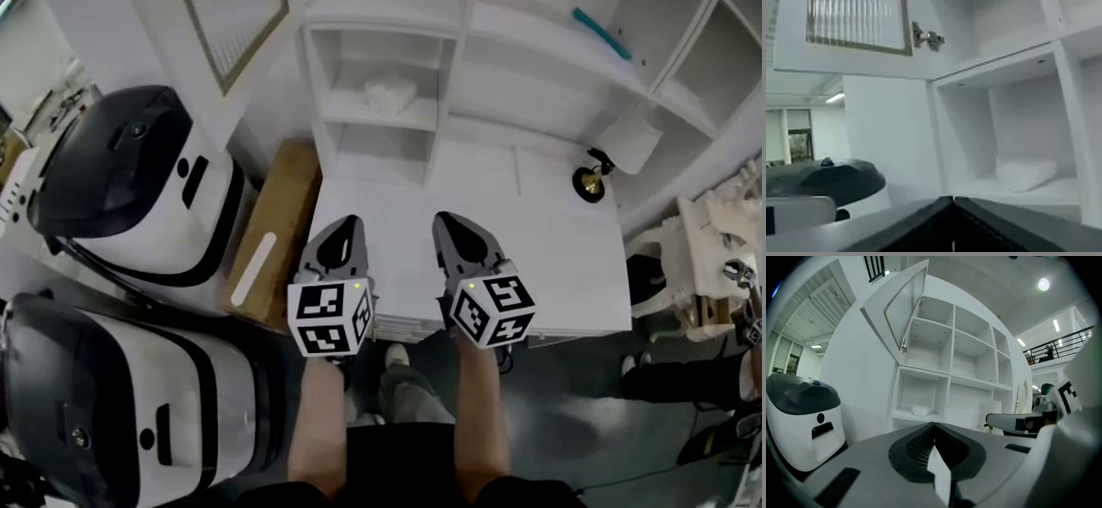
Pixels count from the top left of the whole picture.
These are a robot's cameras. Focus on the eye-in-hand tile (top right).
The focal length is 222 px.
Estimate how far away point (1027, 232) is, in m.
0.072
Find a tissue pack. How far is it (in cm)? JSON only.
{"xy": [1025, 175], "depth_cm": 38.1}
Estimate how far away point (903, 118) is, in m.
1.009
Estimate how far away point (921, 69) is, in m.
0.469
